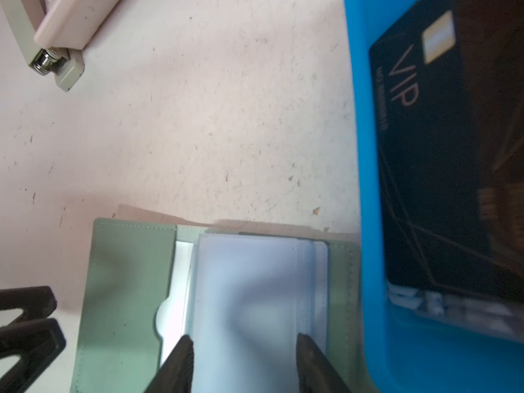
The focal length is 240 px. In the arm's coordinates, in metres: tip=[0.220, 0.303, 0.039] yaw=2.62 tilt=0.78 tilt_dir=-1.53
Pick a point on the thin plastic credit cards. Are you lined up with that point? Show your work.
Thin plastic credit cards: at (461, 147)
Going straight down, the gripper lands at: (257, 334)
Offset right in the picture ~ 0.074 m
Offset up in the picture ~ 0.062 m
Picture right, in the arm's axes = (cos(yaw), sin(yaw)) = (cos(2.62), sin(2.62)) = (-0.867, 0.498)
Picture up, in the arm's axes = (-sin(yaw), cos(yaw)) = (-0.498, -0.867)
Move = offset right * picture right + offset up * picture up = 0.074 * (-0.867, 0.498) + 0.062 * (-0.498, -0.867) = (-0.095, -0.017) m
Goal = tip + move = (0.220, 0.303) + (-0.095, -0.017) = (0.125, 0.286) m
Length of the move = sqrt((-0.095)**2 + (-0.017)**2) = 0.097 m
Lined up (within 0.02 m)? 0.097 >= 0.02, so no
